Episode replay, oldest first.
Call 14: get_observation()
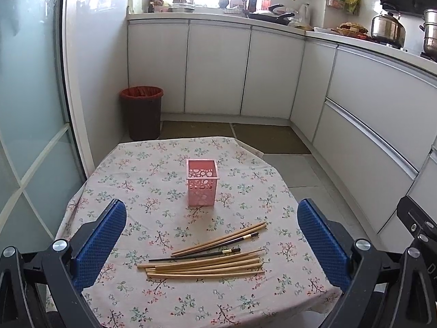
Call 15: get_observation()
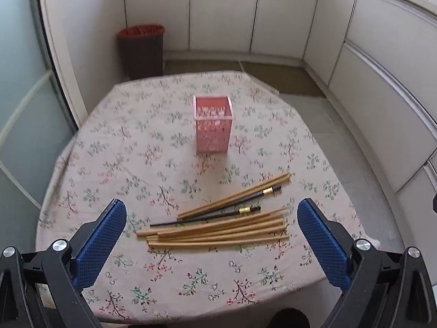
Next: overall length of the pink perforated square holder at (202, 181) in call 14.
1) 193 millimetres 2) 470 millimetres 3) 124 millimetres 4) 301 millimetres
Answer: 3
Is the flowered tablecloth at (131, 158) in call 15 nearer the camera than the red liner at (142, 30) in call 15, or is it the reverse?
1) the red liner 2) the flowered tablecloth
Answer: 2
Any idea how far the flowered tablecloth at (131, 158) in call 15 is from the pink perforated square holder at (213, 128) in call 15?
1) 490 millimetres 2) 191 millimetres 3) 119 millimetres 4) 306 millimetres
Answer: 2
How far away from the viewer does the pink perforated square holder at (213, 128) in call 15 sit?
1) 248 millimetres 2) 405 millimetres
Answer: 2
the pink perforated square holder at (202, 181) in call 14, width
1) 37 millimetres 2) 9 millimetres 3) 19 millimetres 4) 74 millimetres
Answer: 4
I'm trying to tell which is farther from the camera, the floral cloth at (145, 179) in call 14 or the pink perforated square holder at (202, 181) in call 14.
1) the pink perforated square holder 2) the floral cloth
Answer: 2
